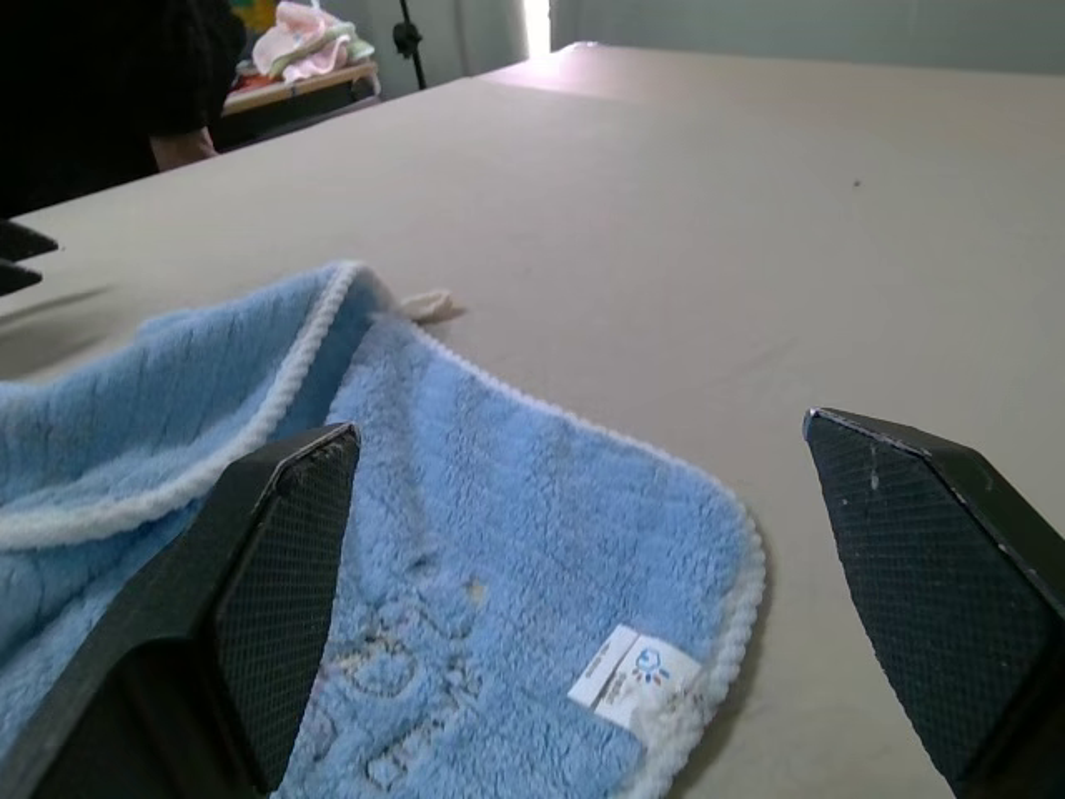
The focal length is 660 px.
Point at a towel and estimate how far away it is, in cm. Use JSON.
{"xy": [516, 531], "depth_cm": 19.7}
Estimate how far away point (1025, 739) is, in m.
0.061
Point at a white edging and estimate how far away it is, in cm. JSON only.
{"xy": [674, 728], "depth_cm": 14.2}
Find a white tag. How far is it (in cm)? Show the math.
Pixel: (634, 673)
Edges: (607, 719), (662, 641)
Span in pixels = √((662 - 607)² + (719 - 641)²) = 95 px
Real span ≈ 2.3 cm
Distance = focal length × real span / span in pixels = 660 × 2.3 / 95 = 16.0 cm
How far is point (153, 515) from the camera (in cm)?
19.5
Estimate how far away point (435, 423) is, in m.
0.246
